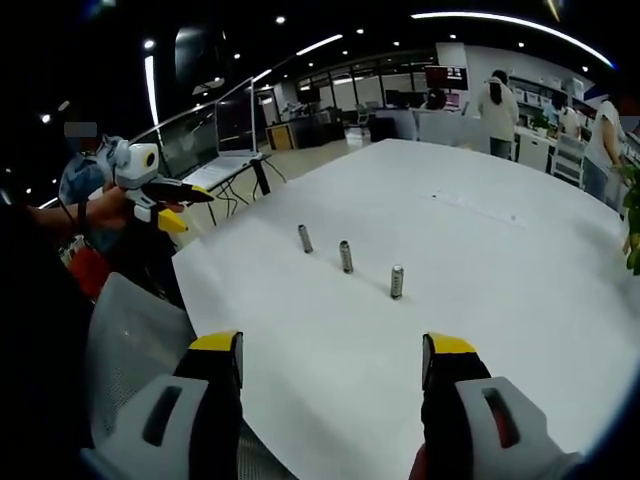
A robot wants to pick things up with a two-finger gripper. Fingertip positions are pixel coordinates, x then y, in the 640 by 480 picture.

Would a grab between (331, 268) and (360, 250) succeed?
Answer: Yes

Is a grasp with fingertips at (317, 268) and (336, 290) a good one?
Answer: No

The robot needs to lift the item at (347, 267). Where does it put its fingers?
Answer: [[333, 254], [360, 264]]

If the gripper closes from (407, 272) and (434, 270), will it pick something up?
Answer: No

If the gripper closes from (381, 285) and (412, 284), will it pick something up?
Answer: Yes

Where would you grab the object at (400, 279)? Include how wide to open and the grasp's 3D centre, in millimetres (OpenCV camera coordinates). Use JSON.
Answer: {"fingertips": [[377, 286], [416, 282]], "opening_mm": 54, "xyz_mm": [92, 53, 268]}

